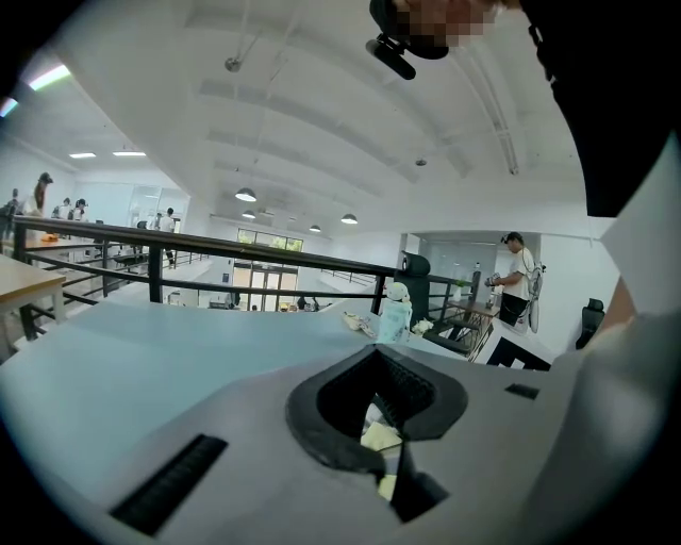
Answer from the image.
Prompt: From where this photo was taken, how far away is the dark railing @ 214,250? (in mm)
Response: 626 millimetres.

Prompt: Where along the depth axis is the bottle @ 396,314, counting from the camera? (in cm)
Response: 42.0 centimetres.

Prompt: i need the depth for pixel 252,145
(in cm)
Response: 316.6 centimetres.

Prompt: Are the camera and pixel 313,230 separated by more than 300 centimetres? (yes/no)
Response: Yes.

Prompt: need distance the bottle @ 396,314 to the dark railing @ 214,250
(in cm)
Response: 78.4 centimetres.

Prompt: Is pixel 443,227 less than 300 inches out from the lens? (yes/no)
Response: Yes.

